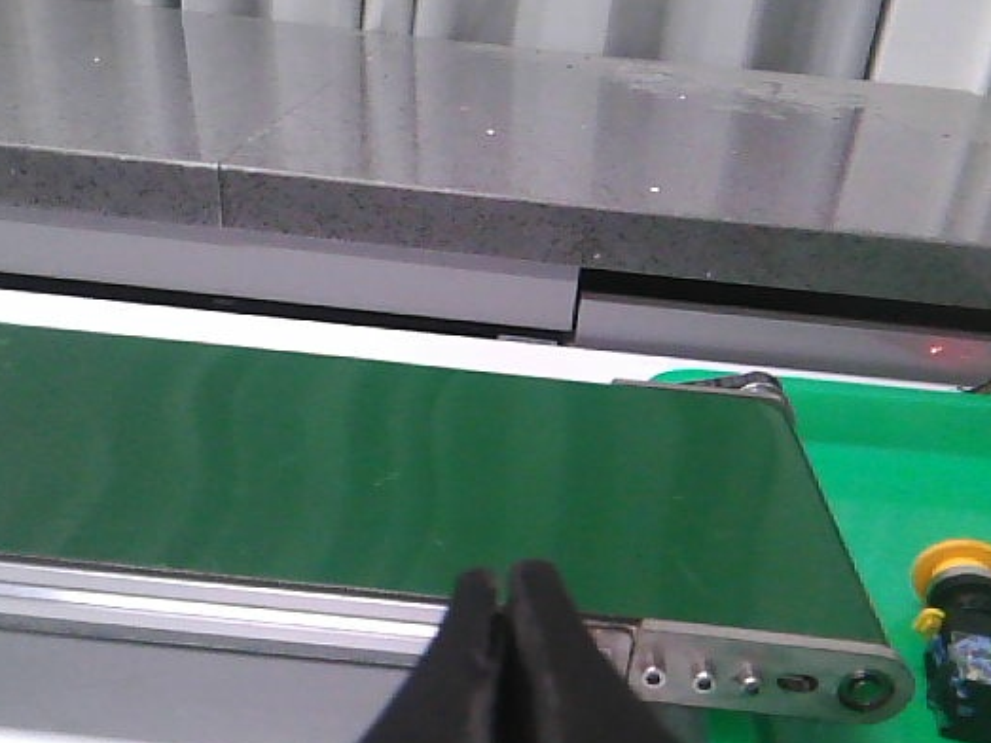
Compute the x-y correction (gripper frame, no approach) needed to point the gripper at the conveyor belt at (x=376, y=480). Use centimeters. left 4.8 cm; down 7.4 cm
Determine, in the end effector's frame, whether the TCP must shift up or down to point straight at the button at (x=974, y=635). down
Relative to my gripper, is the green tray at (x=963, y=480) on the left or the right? right
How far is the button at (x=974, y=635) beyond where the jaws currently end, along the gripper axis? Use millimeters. 185 mm
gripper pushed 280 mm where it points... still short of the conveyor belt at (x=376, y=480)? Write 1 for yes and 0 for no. 0
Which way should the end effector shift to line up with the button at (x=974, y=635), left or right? right
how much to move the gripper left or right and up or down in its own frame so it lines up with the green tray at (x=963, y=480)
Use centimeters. right 23.2 cm; down 14.5 cm
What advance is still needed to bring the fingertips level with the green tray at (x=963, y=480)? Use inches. 13.3 in
